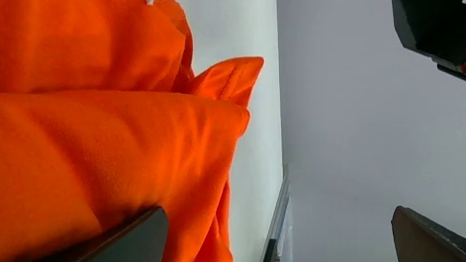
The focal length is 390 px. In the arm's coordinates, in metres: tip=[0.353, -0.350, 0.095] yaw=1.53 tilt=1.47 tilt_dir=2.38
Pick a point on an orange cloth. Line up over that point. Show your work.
Orange cloth: at (126, 133)
Where the gripper would land: (189, 212)
Offset right in the picture: about -0.037 m
Offset up in the picture: about 0.030 m
Picture right, in the arm's axes = (cos(yaw), sin(yaw)) = (cos(1.53), sin(1.53)) = (0.041, 0.999)
Picture up, in the arm's axes = (-sin(yaw), cos(yaw)) = (-0.999, 0.041)
Move = offset right * picture right + offset up * picture up = -0.037 * (0.041, 0.999) + 0.030 * (-0.999, 0.041) = (-0.031, -0.036) m
New position = tip + move = (0.353, -0.350) + (-0.031, -0.036) = (0.322, -0.386) m
Distance to move = sqrt((-0.031)^2 + (-0.036)^2) = 0.048 m
Lined up to begin with (within 0.02 m)? 0.048 >= 0.02, so no
